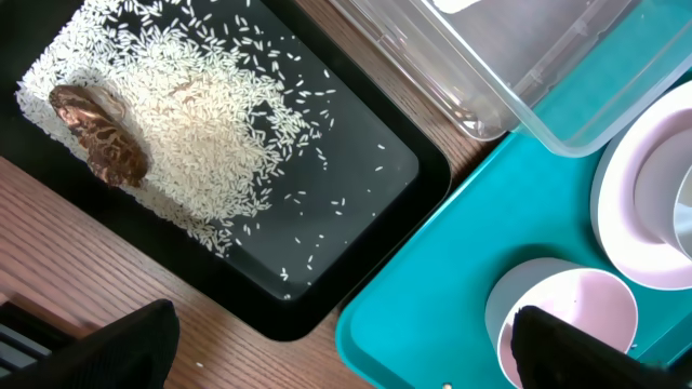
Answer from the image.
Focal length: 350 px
From the camera's viewpoint, is the spot at [508, 90] closer in than the brown food scrap near [98, 130]? (Y/N)

Y

how far away is the spot at [364, 94] from the camera in this shot
Report lengths in inches.

10.2

Give me the depth of the spot at [428, 122]. Report lengths in inches.

10.9

